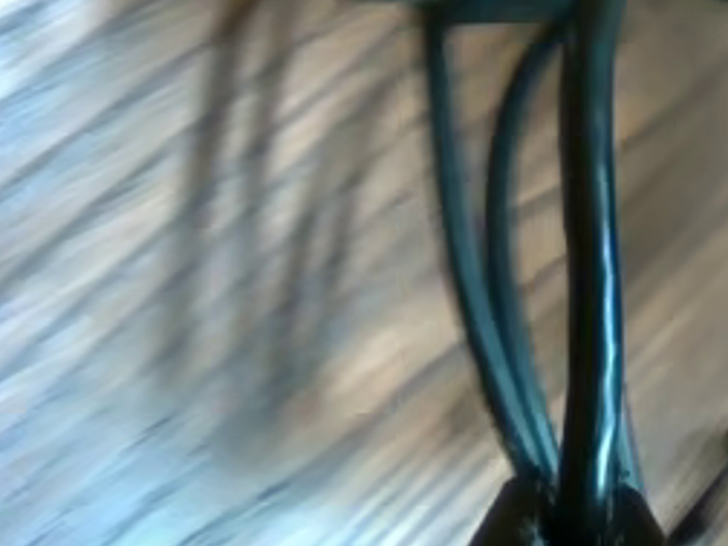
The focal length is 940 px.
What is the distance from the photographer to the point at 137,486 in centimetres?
12.8

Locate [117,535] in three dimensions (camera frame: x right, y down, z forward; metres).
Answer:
(-0.029, 0.032, 0.128)

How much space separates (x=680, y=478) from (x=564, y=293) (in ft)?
0.21

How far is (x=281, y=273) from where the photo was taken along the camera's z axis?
133mm

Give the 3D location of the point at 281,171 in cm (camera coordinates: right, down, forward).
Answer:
(-1.0, -1.4, 13.0)

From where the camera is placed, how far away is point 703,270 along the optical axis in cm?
19.3

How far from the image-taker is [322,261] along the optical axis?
13.7cm

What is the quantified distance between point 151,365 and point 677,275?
0.11 metres

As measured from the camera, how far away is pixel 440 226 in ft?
0.48

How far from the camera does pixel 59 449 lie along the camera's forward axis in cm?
12.2

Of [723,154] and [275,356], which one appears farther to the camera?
[723,154]

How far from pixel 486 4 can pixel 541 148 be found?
29mm

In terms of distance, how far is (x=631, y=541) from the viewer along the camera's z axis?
7.6cm

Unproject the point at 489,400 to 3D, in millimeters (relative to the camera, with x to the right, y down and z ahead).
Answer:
(21, 21, 158)

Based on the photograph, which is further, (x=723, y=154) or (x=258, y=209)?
(x=723, y=154)

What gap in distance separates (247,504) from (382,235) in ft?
0.14

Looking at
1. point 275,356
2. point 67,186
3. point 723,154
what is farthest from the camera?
point 723,154

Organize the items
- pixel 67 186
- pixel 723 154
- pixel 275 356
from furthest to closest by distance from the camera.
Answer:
pixel 723 154 > pixel 275 356 > pixel 67 186

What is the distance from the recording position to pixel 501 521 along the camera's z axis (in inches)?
3.24

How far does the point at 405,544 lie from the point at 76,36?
9.2 cm

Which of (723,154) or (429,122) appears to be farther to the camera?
(723,154)

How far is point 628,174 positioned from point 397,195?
0.178ft

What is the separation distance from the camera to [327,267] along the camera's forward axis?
0.14 metres
